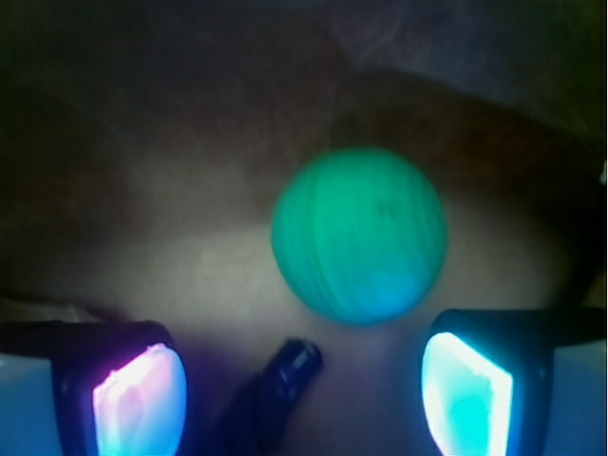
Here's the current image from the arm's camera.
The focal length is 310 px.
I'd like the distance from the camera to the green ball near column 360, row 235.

6.5 cm

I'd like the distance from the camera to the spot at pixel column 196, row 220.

9.6 cm

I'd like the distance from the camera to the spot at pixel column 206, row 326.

9.4 cm

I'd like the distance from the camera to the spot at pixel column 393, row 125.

8.3 cm

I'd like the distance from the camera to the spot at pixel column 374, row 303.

6.7 cm

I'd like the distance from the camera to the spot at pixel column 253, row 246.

9.7 cm

